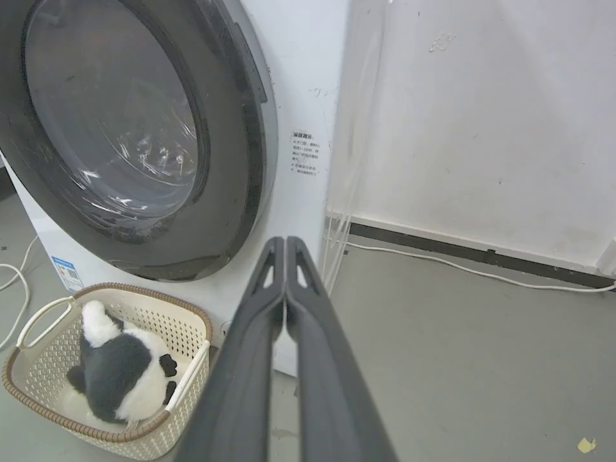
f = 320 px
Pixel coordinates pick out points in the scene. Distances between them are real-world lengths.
Next, the distance between point (470,82) and point (417,270). Reply in plain English.
~480 mm
Next, the distance between point (559,169) and point (526,217). Reply in plain English.
~137 mm
Next, the distance between point (584,148) and point (219,230). Reply in plain English.
~836 mm
